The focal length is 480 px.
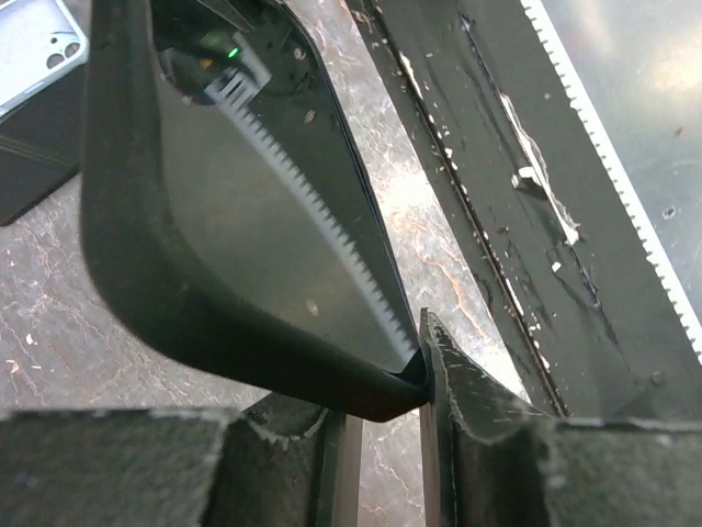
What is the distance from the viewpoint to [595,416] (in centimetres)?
35.6

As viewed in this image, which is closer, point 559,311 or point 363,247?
point 363,247

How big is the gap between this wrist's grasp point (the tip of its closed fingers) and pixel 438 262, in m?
0.240

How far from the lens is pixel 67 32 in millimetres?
427

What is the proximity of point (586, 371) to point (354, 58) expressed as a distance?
32.1 cm

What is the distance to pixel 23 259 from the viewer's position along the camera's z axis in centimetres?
41.8

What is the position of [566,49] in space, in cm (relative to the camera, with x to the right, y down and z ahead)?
(18.1, -18.0, 38.0)

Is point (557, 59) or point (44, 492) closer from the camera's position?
point (44, 492)

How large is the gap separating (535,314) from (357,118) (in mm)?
218

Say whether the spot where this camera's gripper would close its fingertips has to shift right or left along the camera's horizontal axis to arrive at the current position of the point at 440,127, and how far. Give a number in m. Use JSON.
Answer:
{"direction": "right", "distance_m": 0.061}

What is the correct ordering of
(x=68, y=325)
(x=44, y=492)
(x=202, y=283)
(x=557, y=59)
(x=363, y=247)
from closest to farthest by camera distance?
1. (x=44, y=492)
2. (x=202, y=283)
3. (x=363, y=247)
4. (x=557, y=59)
5. (x=68, y=325)

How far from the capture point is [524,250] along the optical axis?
1.222 feet

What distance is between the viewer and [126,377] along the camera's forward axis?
1.314 feet

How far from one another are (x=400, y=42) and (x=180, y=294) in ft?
1.289

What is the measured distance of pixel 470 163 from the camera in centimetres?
38.3

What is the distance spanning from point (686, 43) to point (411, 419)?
455mm

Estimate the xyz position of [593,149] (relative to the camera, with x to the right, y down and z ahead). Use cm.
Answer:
(20.0, -9.4, 37.0)

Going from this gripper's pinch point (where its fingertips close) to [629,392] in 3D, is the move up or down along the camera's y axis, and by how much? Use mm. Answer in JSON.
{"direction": "down", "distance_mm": 84}

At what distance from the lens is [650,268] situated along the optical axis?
0.359 meters

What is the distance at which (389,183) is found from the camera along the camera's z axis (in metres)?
0.390

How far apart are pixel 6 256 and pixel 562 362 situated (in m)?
0.464

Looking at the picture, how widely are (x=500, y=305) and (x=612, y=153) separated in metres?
0.156

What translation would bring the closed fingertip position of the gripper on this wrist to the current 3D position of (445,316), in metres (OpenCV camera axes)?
(0.064, 0.024, 0.228)

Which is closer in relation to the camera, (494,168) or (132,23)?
(132,23)

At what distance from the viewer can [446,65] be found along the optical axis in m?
0.391

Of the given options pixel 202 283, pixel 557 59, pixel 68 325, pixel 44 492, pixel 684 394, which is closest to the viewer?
pixel 44 492

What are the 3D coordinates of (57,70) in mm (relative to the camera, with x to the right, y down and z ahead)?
(-242, -160, 417)
